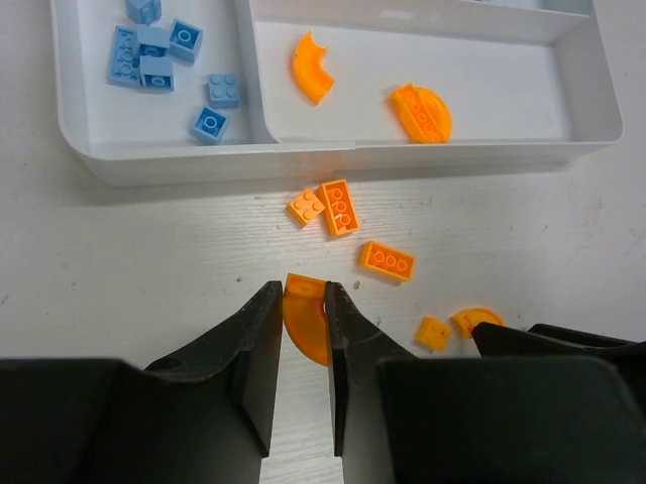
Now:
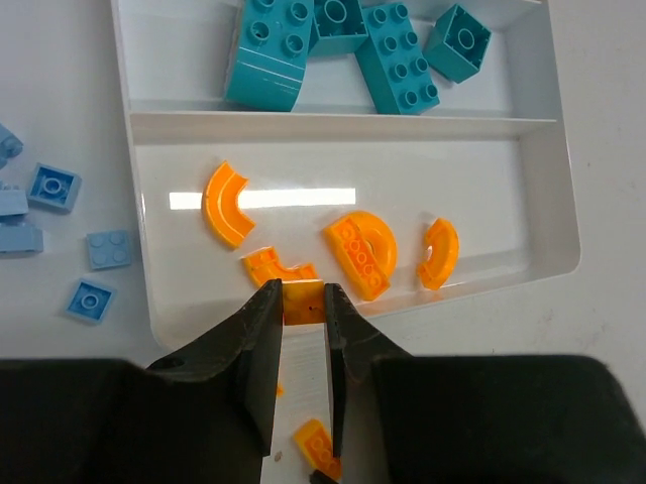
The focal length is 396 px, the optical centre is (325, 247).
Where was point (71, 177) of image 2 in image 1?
[197, 32]
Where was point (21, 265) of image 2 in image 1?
[160, 95]
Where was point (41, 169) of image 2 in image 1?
[177, 24]
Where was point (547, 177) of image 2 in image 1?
[584, 71]
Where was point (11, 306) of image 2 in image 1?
[152, 123]
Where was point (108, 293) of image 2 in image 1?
[223, 118]
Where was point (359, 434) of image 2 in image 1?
on the gripper
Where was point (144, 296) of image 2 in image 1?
[248, 130]
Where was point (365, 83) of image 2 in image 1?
out of view
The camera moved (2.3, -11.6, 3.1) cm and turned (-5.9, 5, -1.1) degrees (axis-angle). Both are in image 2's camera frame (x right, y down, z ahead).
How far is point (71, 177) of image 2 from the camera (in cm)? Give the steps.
Match in image 1: (197, 32)
Lens distortion: small
Corrected for the turn = (197, 32) rotated by (5.9, -5, 1.1) degrees = (153, -36)
Shift in y = -36 - 177 = -213 px
Pixels from centre = -36 - 247 = -283 px
Depth = (focal length * move down - pixels from centre * move ahead) / shift = (396 * (-11.6) - (-283) * 3.1) / (-213) = (-4593.6 - (-877.3)) / (-213) = -3716.3 / (-213) = 17.4 cm
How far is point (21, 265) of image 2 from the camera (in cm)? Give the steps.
Match in image 1: (160, 95)
Lens distortion: small
Corrected for the turn = (160, 95) rotated by (5.9, -5, 1.1) degrees = (112, 34)
Shift in y = 34 - 265 = -231 px
Pixels from centre = 34 - 247 = -213 px
Depth = (focal length * move down - pixels from centre * move ahead) / shift = (396 * (-11.6) - (-213) * 3.1) / (-231) = (-4593.6 - (-660.3)) / (-231) = -3933.3 / (-231) = 17.0 cm
